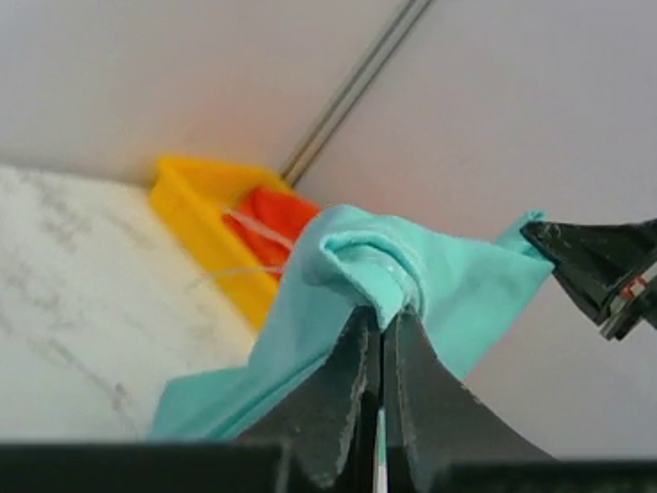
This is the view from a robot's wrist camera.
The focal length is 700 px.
**please estimate depth for the spot at pixel [156, 109]**
34.5 inches

**Looking at this photo, what's the depth of the spot at pixel [652, 108]?**
32.6 inches

**Depth reading at the spot at pixel [213, 231]?**
33.8 inches

**distance from camera to the spot at pixel [320, 186]?**
43.5 inches

**is the spot at pixel [382, 27] behind the spot at pixel [615, 288] depth-wise**
yep

**Please report the distance between the lens and the spot at pixel [640, 490].**
1.3 inches

